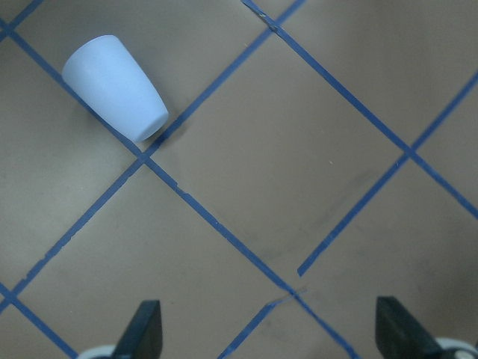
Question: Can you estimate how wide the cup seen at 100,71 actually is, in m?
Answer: 0.069 m.

